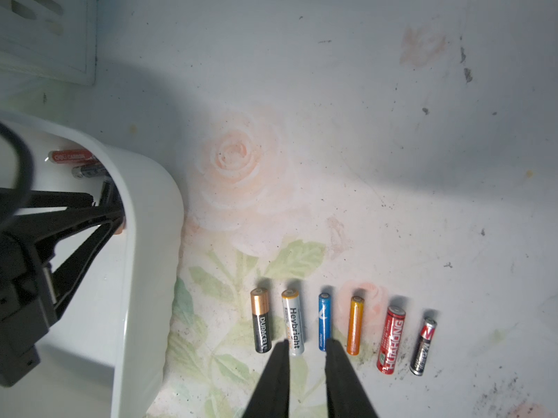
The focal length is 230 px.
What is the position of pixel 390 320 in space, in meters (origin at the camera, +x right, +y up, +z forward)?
(0.084, -0.079, 0.169)

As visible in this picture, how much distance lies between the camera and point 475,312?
165 mm

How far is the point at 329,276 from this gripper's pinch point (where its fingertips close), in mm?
98

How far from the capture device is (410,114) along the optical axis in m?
0.16

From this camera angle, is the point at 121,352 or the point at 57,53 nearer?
the point at 121,352

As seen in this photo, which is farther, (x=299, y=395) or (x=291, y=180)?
(x=299, y=395)

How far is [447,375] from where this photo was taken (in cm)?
17.5

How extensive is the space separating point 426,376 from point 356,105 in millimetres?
209

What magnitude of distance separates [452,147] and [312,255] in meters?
0.13

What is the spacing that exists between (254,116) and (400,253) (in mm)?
150

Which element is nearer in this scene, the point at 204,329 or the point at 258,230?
the point at 258,230

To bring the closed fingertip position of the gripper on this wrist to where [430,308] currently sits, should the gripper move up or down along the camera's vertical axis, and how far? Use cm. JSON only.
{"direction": "down", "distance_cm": 2.0}

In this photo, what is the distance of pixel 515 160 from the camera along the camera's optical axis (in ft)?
0.49

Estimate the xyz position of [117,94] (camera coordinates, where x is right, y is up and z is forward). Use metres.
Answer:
(-0.132, 0.088, 0.208)

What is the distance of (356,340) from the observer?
0.18 m

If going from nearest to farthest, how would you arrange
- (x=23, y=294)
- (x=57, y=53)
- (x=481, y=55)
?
(x=23, y=294)
(x=481, y=55)
(x=57, y=53)

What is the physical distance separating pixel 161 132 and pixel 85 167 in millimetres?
72

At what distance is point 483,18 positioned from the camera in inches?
5.68

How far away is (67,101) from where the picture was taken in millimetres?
219

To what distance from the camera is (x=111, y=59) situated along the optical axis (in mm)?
206

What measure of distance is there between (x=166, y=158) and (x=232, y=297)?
4.82 inches

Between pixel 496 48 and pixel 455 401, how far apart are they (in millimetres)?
248

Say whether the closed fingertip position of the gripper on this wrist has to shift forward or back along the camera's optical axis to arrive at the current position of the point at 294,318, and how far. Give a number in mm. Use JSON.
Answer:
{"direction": "forward", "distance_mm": 89}

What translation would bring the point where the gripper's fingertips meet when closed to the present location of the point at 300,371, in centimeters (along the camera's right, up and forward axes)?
(1.0, -7.9, 10.8)

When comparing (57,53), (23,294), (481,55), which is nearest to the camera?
(23,294)

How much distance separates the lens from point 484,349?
0.17 metres

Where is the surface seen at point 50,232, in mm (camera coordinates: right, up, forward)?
(-117, -11, 132)
